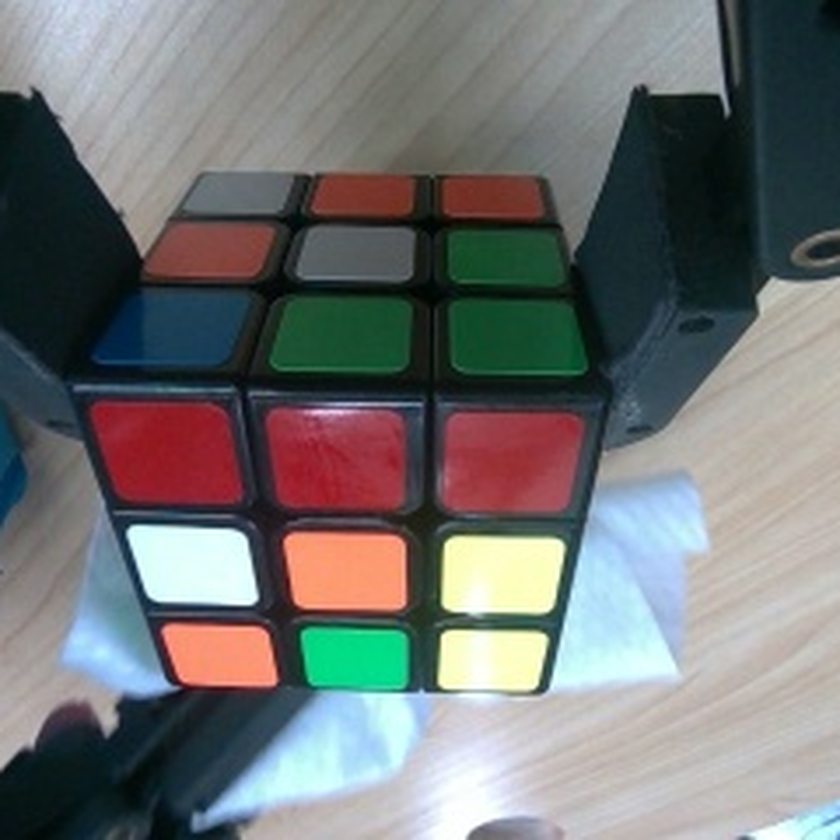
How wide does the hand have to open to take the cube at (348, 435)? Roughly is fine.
It measures about 5cm.
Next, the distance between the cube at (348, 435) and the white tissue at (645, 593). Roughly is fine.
My estimate is 9cm.
